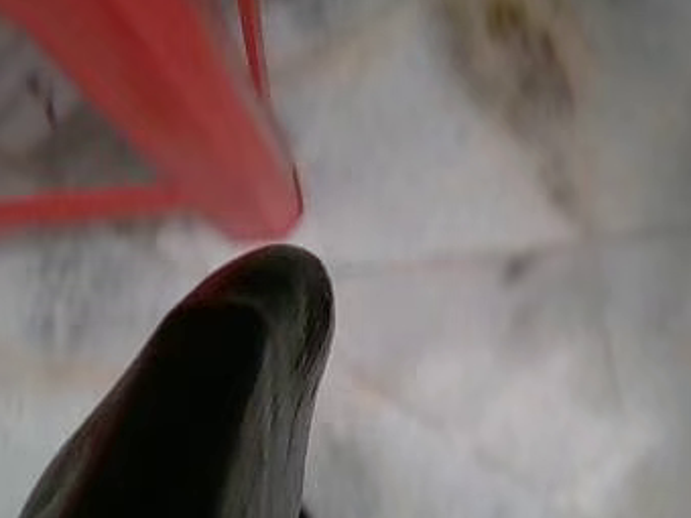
Camera-to-point (665, 516) range? No need to be exact. Tell me briefly.
Answer:
Looks like 0.62m.
Distance from camera: which is greater, the stool leg located at (210, 126) or point (133, 17)? Tell me briefly.
Answer:
The stool leg located at (210, 126).
Which one is closer up, point (169, 106) or point (425, 468)? Tell me briefly.
Answer:
I'd say point (169, 106).
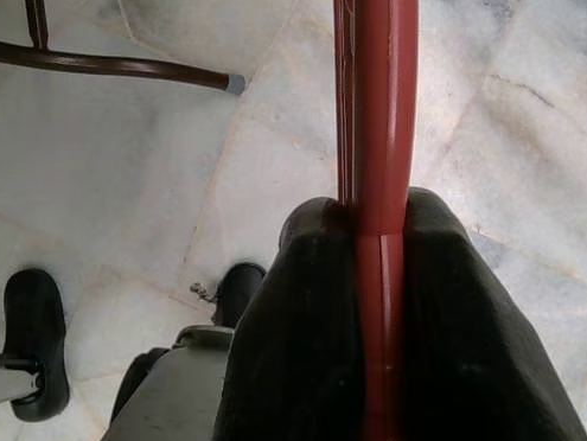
Camera-to-tiled floor located at (145, 161) range? No need to be exact. Tell me briefly.
Answer:
Looks like 0.62m.
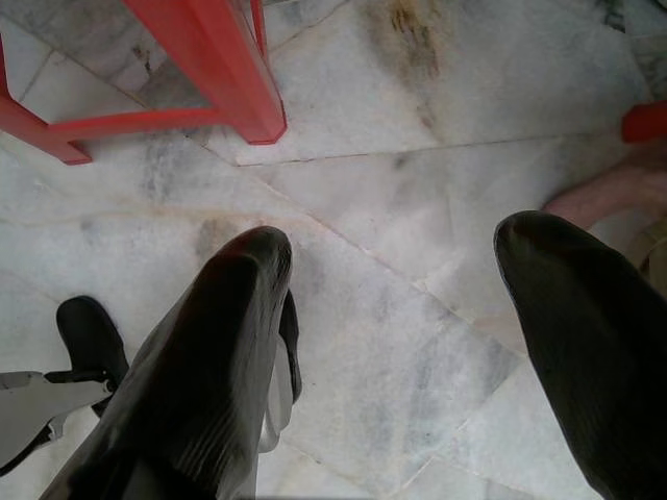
Camera-to-point (126, 253) range? No need to be exact. Tell me briefly.
Answer:
Looks like 0.62m.
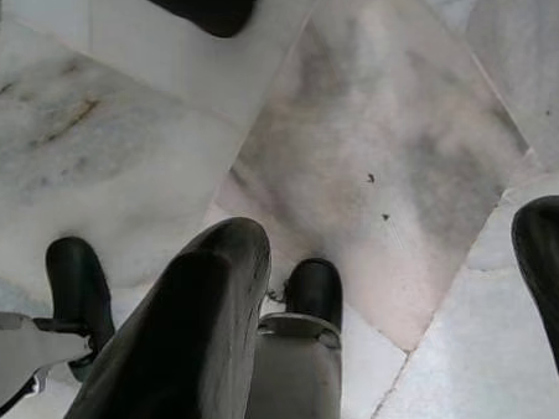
Camera-to-pale marble floor located at (409, 155) range? No need to be exact. Tell me briefly.
Answer:
Looks like 0.60m.
